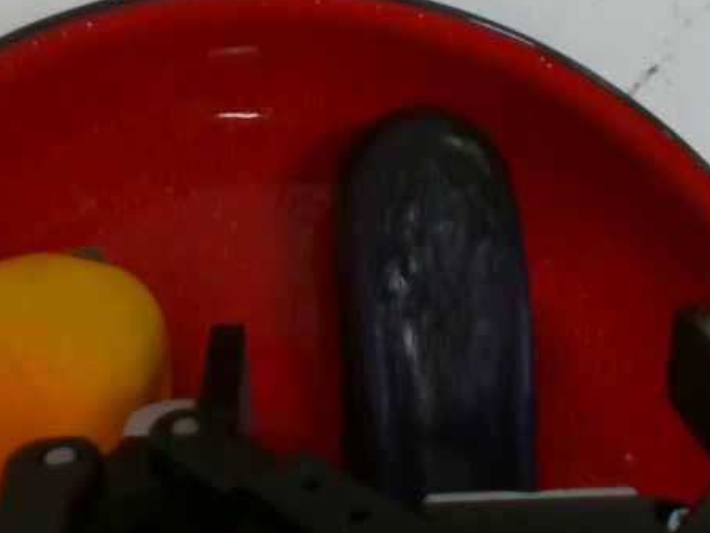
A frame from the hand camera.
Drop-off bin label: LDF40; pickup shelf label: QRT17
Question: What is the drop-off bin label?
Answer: The drop-off bin label is LDF40.

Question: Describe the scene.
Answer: A dark purple eggplant lies in a red dish with a dark rim, with a rounded yellow-orange item to its left. The dish sits on a pale surface, and parts of a black gripper show along the bottom and right edges.

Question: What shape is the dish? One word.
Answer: Round

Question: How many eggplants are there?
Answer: There is one eggplant.

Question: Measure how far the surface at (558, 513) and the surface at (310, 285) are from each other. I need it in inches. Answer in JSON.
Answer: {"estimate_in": 4.9}

